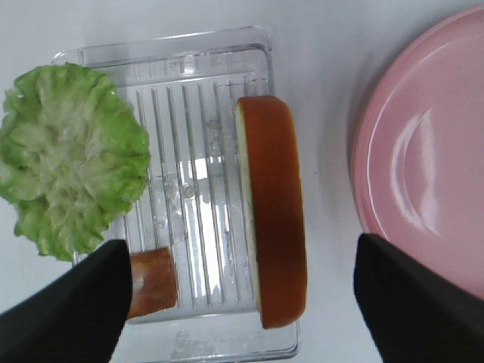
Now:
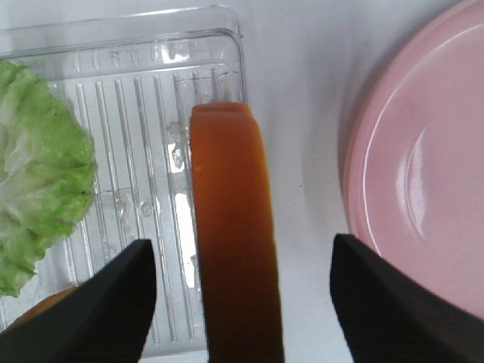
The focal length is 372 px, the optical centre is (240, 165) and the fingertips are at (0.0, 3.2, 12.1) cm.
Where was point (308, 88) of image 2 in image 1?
[322, 92]
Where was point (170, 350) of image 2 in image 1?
[206, 313]
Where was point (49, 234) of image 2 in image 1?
[112, 210]
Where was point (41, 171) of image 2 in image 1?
[109, 158]
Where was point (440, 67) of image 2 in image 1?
[429, 73]
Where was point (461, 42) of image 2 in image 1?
[446, 53]
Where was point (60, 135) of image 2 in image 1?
[124, 130]
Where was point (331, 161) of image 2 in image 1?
[341, 151]
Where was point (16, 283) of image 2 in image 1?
[90, 246]
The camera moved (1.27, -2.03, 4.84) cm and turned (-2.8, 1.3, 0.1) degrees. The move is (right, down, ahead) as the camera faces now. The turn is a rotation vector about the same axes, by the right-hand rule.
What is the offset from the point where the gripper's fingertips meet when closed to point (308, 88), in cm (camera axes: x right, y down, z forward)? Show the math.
Same point in image 1: (322, 92)
Lens distortion: small
Corrected for the turn = (322, 92) rotated by (2.8, -1.3, -0.1) degrees = (314, 73)
Parallax in y = 73 - 88 = -15 px
Pixels from centre = 73 - 165 = -92 px
Depth = (focal length * move down - pixels from centre * move ahead) / parallax = (372 * (-2.03) - (-92) * 4.84) / (-15) = (-755.16 - (-445.28)) / (-15) = -309.88 / (-15) = 20.7 cm
Right of the camera = (x - centre x) * depth / focal length = (308 - 240) * 20.7 / 372 = 3.8 cm
Down from the camera = (y - centre y) * depth / focal length = (88 - 165) * 20.7 / 372 = -4.3 cm
From the fingertips = (right, down, depth) - fingertips = (3.8, -4.3, 20.7) - (0.0, 3.2, 12.1) = (3.8, -7.5, 8.6) cm
Between the fingers? no
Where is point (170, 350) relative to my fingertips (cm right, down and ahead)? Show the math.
Same point in image 1: (206, 313)
Lens distortion: small
Corrected for the turn = (206, 313) rotated by (2.8, -1.3, -0.1) degrees = (198, 293)
Parallax in y = 293 - 350 = -57 px
Pixels from centre = 293 - 165 = 128 px
Depth = (focal length * move down - pixels from centre * move ahead) / parallax = (372 * (-2.03) - 128 * 4.84) / (-57) = (-755.16 - 619.52) / (-57) = -1374.68 / (-57) = 24.1 cm
Right of the camera = (x - centre x) * depth / focal length = (170 - 240) * 24.1 / 372 = -4.5 cm
Down from the camera = (y - centre y) * depth / focal length = (350 - 165) * 24.1 / 372 = 12.0 cm
From the fingertips = (right, down, depth) - fingertips = (-4.5, 12.0, 24.1) - (0.0, 3.2, 12.1) = (-4.5, 8.8, 12.0) cm
Between the fingers? no
